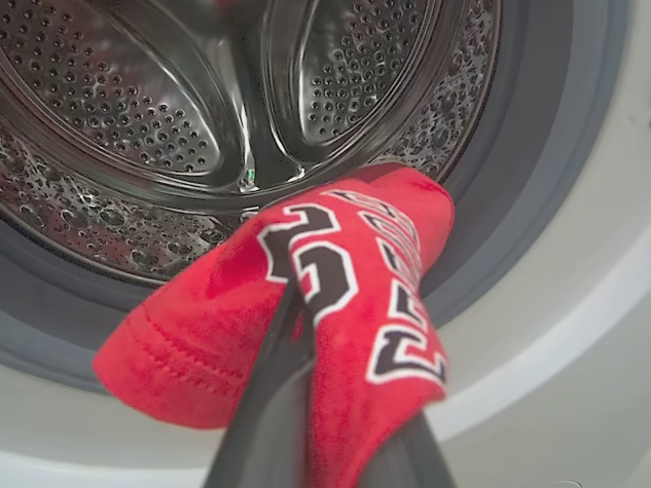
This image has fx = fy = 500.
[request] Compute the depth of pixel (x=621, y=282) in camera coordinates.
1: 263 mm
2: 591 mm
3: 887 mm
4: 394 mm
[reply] 1
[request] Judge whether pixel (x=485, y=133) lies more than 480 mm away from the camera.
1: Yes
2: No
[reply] 2
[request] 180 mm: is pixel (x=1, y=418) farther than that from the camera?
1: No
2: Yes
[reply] 2
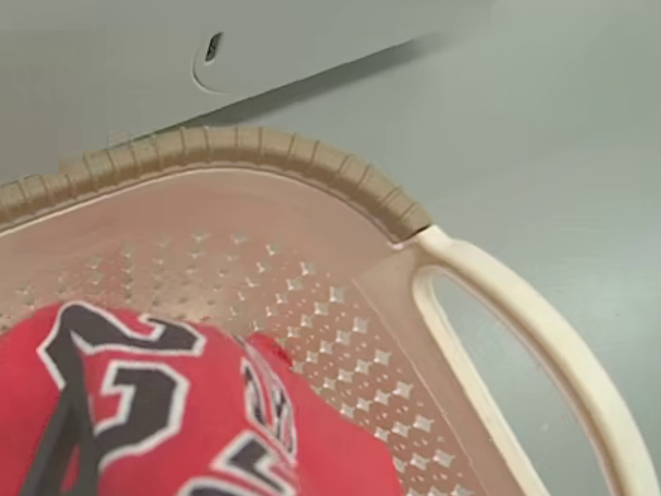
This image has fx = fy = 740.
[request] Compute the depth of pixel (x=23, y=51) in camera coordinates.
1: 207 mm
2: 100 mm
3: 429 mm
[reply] 1
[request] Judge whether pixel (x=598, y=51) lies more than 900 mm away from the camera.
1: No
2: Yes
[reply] 1
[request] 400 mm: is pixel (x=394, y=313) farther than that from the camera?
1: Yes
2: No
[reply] 2
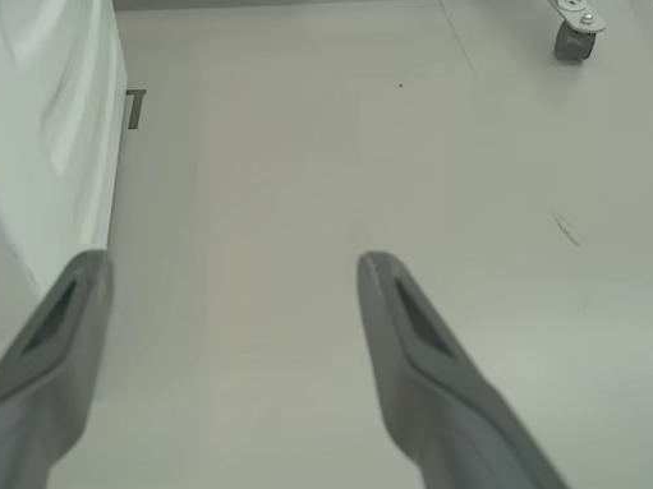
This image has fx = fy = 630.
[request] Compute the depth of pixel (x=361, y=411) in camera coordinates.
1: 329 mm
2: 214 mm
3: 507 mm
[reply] 3
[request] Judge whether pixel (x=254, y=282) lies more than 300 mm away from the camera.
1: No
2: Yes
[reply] 2
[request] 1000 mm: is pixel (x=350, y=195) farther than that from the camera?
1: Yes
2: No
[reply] 2
